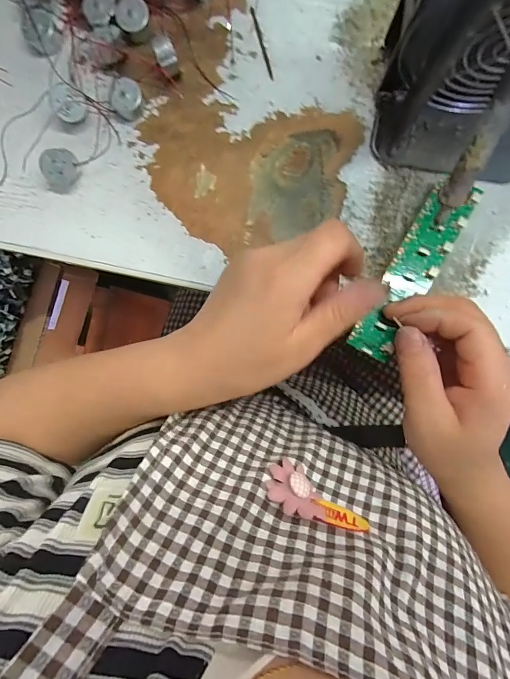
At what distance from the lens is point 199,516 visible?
7.25 inches

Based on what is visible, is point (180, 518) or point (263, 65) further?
point (263, 65)

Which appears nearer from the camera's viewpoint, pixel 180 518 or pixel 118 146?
pixel 180 518

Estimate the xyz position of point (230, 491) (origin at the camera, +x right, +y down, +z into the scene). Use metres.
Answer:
(-0.013, 0.083, 0.201)

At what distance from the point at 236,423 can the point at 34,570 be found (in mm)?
128

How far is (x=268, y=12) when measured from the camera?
0.863ft

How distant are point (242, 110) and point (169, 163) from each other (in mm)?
66

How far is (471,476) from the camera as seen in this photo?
22.8cm

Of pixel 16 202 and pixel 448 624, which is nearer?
pixel 448 624

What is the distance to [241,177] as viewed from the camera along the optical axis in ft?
0.90

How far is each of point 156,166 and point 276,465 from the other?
0.23 meters

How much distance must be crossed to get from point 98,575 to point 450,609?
0.17 meters

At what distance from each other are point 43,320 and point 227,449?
316 mm

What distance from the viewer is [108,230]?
0.28 metres

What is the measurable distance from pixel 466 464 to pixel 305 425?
0.10 m

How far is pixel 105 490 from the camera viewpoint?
0.20 meters

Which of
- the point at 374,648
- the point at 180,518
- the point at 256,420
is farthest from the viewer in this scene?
the point at 256,420

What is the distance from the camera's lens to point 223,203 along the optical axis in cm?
27.7

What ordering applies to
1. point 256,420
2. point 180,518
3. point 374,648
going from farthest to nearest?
point 256,420
point 180,518
point 374,648

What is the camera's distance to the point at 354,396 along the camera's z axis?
0.44 metres

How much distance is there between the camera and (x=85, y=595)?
14.3 cm

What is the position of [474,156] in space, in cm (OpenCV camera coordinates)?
(10.1, -8.5, 16.9)

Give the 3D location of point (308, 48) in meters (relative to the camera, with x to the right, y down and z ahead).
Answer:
(0.039, -0.210, 0.265)
